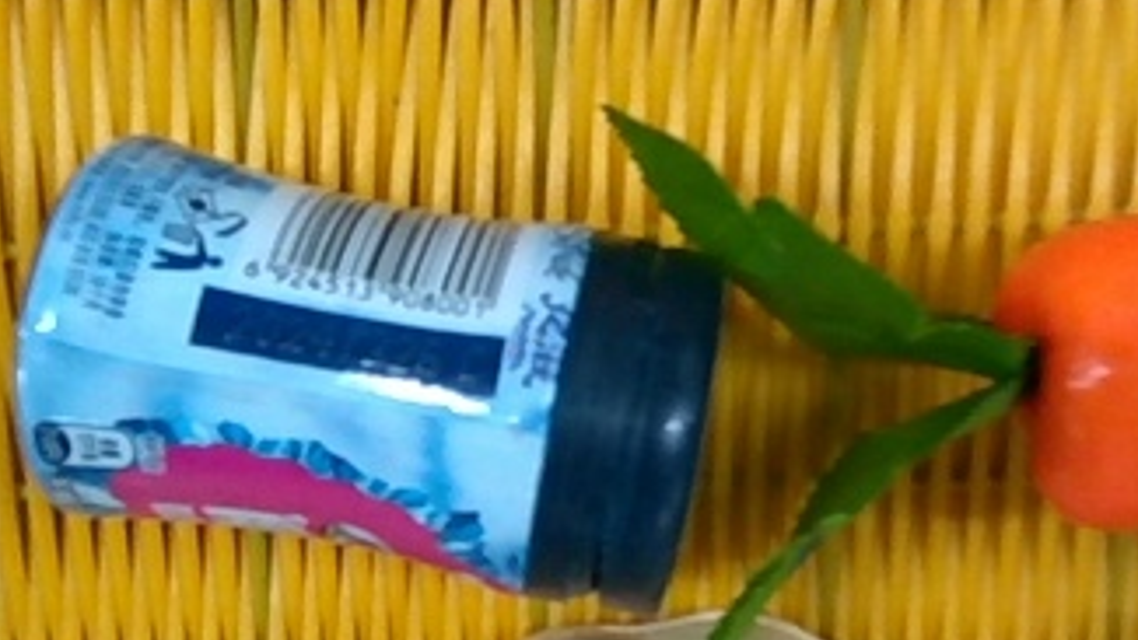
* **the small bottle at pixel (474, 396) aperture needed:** 1.6 inches
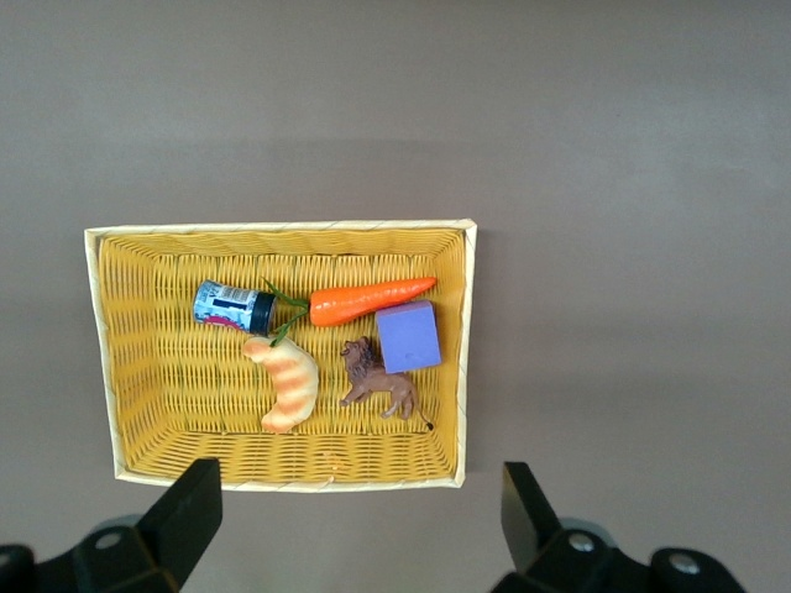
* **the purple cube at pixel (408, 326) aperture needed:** 2.3 inches
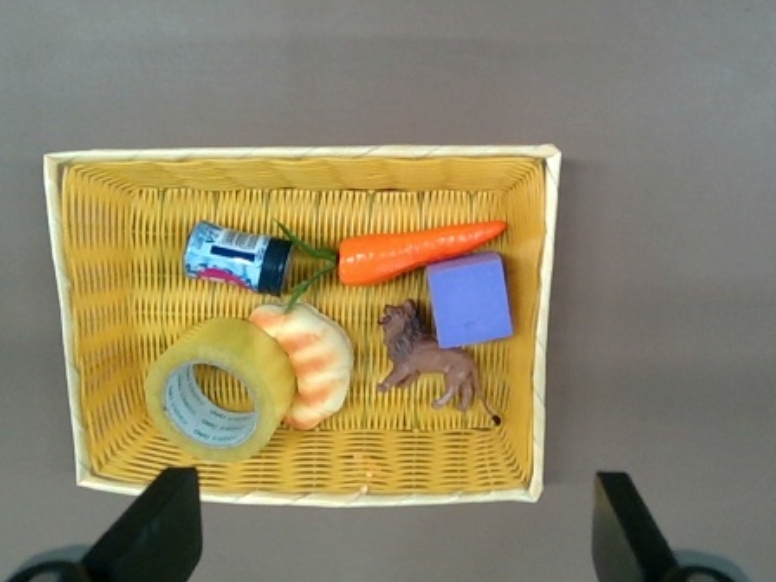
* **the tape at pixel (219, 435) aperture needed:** 4.7 inches
